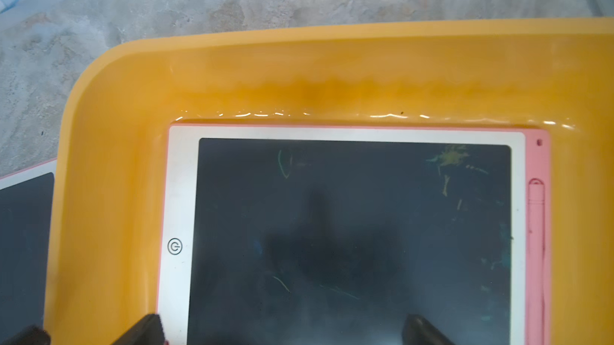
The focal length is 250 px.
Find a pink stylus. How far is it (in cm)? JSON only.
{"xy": [537, 187], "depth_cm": 16.6}
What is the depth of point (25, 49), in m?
0.244
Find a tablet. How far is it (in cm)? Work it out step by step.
Pixel: (432, 227)
Edges: (160, 263), (543, 269)
Apparent size = √((543 - 160)² + (269 - 263)²) = 383 px
Actual size ≈ 27.5 cm
Distance = focal length × actual size / apparent size = 250 × 27.5 / 383 = 18.0 cm
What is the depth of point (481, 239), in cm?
16.8
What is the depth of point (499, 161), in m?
0.169
